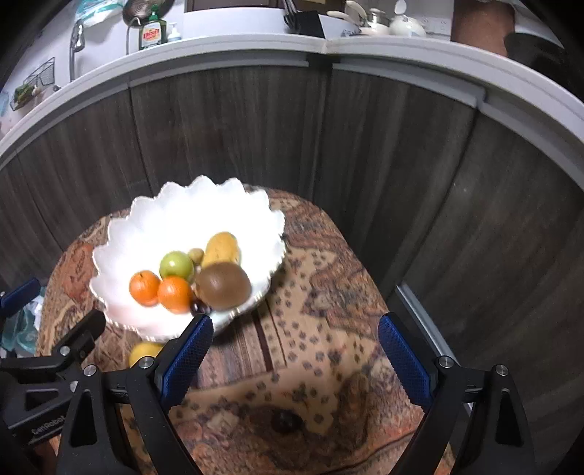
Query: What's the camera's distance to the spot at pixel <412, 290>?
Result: 35.3 cm.
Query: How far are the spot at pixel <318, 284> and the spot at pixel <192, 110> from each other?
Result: 42.8 cm.
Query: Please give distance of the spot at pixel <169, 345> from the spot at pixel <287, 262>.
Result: 25.7 cm.
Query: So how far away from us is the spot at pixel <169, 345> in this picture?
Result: 7.7 cm.
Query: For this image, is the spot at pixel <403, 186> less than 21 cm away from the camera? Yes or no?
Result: No.
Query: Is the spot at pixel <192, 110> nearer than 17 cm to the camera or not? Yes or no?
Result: No.
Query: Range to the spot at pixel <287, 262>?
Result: 33.0 cm.
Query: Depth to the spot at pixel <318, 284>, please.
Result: 30.3 cm.
